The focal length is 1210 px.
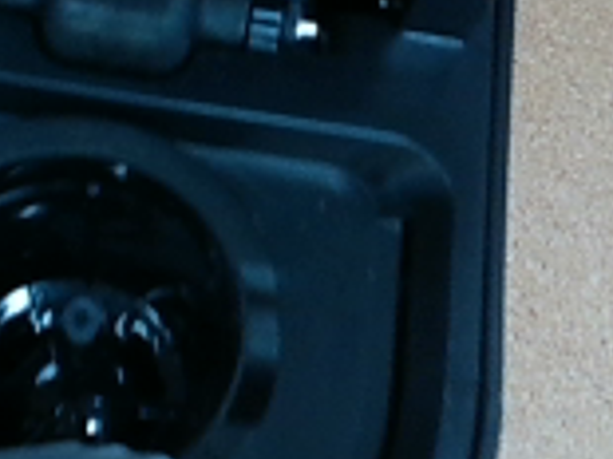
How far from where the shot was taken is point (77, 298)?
0.20 metres

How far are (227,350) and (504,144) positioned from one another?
5.1cm

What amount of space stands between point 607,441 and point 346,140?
1.007ft

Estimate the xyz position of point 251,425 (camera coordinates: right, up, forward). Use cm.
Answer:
(-0.7, -2.6, 16.2)

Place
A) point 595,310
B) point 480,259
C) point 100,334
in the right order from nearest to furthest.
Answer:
point 480,259 → point 100,334 → point 595,310

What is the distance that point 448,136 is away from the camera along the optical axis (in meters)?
0.18

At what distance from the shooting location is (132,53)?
0.17 metres

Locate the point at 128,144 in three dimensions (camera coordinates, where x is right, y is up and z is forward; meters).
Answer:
(-0.025, 0.012, 0.171)

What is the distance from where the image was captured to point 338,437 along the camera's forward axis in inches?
6.67

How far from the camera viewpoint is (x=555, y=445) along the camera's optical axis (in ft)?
1.47

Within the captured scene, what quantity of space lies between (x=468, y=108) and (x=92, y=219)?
0.06 m

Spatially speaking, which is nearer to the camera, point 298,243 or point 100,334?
point 298,243

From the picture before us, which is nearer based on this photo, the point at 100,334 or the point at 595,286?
the point at 100,334

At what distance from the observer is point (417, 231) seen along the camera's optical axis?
0.18 metres

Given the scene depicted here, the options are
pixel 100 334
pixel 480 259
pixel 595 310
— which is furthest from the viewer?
pixel 595 310

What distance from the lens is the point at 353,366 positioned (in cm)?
17.4

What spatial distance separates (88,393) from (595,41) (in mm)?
364

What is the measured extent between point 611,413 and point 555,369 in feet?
0.08

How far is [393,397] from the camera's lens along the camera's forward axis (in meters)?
0.17

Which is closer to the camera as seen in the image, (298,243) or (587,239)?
(298,243)

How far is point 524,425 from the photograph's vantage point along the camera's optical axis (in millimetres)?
450

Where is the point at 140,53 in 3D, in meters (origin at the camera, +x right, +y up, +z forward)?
(-0.024, 0.025, 0.174)

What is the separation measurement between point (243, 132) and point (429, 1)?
3.3cm
